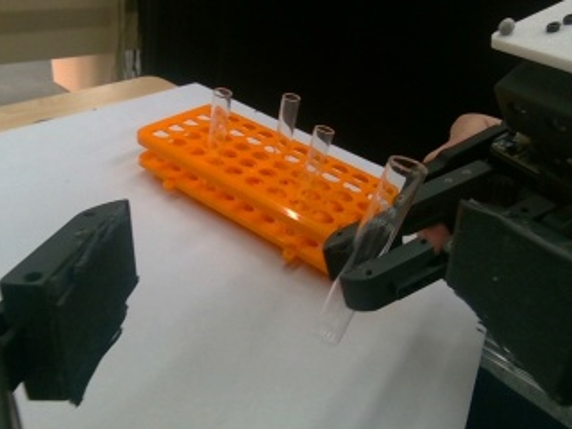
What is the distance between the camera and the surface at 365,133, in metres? 1.128 metres
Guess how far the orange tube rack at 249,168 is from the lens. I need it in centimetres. 35.1 centimetres
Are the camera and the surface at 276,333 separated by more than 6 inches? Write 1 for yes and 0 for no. 1
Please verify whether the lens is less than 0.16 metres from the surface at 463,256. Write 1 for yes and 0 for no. 1
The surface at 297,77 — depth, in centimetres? 120.3 centimetres
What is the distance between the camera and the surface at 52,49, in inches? 58.3 inches
